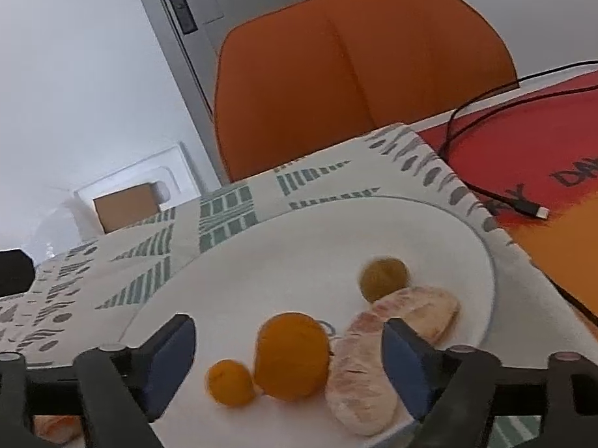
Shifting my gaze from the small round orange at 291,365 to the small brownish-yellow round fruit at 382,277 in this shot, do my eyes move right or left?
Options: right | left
right

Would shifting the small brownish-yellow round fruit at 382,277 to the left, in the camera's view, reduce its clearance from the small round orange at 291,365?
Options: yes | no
yes

